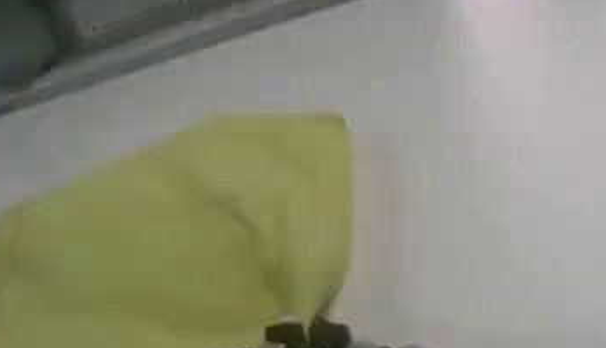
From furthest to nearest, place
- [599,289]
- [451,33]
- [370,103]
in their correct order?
[451,33] → [370,103] → [599,289]

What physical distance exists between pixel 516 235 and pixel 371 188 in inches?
3.15

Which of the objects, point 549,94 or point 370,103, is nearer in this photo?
point 549,94

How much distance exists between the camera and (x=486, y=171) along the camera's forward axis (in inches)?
10.24

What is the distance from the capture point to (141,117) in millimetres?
497

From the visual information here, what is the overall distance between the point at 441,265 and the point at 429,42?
9.14 inches

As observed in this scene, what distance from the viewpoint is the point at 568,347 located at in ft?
0.558

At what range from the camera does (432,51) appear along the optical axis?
396 millimetres

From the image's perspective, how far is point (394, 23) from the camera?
1.544 feet

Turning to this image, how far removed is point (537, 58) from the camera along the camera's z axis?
13.24 inches

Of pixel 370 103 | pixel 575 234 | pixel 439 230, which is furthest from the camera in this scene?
pixel 370 103

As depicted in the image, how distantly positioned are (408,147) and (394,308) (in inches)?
4.53

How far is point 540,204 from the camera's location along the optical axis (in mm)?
229

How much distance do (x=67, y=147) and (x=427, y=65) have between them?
0.311m

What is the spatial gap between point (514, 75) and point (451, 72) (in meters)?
0.043

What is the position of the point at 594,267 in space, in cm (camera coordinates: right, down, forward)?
(9.8, 3.1, 19.4)

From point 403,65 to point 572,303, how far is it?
0.240m

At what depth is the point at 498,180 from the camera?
0.827ft

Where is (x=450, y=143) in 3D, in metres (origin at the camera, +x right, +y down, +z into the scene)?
(0.073, -0.015, 0.291)

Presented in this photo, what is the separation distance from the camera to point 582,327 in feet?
0.572

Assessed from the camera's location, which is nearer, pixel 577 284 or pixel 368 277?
pixel 577 284

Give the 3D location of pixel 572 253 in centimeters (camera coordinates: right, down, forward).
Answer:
(9.5, 2.8, 20.2)

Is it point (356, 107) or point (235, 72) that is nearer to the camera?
point (356, 107)
